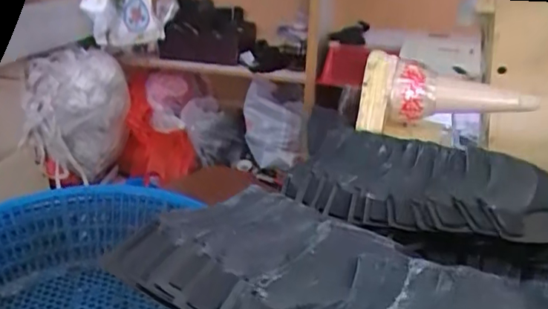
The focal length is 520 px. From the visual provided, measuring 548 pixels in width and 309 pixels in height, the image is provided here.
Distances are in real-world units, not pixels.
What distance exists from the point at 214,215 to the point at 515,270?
0.235 meters

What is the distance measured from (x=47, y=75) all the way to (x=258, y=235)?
1.456 metres

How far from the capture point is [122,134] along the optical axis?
1.959 metres

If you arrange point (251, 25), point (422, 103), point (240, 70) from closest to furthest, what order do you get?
1. point (422, 103)
2. point (240, 70)
3. point (251, 25)

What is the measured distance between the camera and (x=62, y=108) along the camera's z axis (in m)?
1.714

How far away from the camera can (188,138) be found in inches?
82.33

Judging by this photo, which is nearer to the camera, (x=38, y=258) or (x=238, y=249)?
(x=238, y=249)

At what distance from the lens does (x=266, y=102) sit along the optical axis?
212.6 centimetres

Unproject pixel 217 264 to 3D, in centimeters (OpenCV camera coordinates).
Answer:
(-4.0, 7.8, 37.4)

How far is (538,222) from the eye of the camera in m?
0.432

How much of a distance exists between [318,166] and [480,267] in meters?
0.189

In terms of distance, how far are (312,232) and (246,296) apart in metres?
0.082

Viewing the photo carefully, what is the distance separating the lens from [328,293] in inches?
14.19

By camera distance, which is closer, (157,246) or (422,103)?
(157,246)

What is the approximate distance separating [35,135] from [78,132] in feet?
0.439

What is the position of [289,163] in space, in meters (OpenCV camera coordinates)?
(0.065, 0.035, 2.117)

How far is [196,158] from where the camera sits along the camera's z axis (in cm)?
206.8

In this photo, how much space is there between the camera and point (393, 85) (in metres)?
0.628

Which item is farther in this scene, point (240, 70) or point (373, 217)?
point (240, 70)

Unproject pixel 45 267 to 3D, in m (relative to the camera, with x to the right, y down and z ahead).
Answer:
(-0.416, 0.205, 0.952)

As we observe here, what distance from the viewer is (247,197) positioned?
45.8 centimetres

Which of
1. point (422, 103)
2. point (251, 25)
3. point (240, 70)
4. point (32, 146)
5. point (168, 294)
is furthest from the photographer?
point (251, 25)

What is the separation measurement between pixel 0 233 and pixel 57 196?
0.374ft
